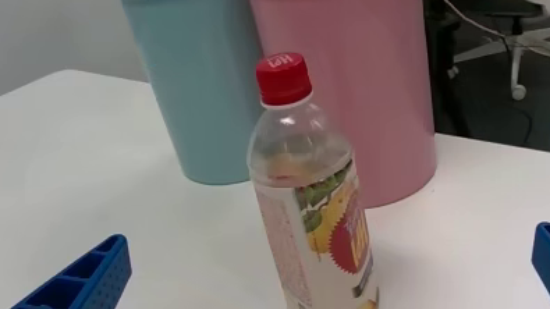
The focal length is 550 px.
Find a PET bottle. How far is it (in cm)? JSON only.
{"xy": [318, 212], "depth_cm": 33.3}
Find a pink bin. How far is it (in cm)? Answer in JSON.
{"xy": [348, 59], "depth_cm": 45.1}
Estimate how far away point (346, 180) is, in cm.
33.7
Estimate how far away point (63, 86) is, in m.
1.007
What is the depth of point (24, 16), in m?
1.526
